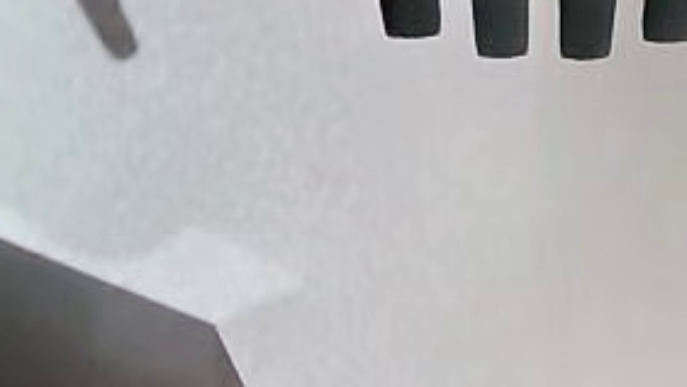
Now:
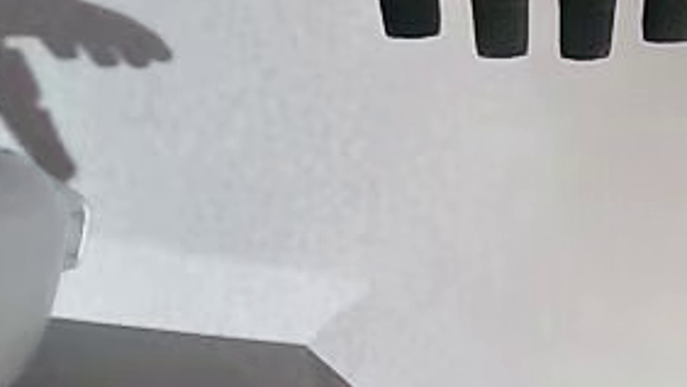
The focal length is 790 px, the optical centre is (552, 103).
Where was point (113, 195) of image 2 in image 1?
[66, 110]
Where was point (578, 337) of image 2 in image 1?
out of view
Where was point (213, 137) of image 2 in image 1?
[192, 81]
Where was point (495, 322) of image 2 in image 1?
[425, 358]
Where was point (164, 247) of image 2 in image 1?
[103, 179]
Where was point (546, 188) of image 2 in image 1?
[521, 235]
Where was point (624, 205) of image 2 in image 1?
[595, 276]
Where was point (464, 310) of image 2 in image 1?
[396, 336]
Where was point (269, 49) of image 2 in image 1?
[280, 9]
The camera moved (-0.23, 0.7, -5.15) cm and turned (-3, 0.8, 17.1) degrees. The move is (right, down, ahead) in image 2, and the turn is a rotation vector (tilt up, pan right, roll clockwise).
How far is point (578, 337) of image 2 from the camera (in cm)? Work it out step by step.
In image 1: out of view, so can't triangulate
Depth by eye: about 103.6 cm
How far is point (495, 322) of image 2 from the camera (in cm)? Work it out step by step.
In image 1: (425, 358)
Lens distortion: small
Without the rotation = (425, 358) rotated by (3, -0.8, -17.1) degrees = (489, 341)
Disparity in y = 341 - 322 = 19 px
Pixels from centre = 341 - 103 = 238 px
Depth = (focal length * move down - pixels from centre * move ahead) / disparity = (790 * 0.7 - 238 * (-5.15)) / 19 = (553 - (-1225.7)) / 19 = 1778.7 / 19 = 93.6 cm
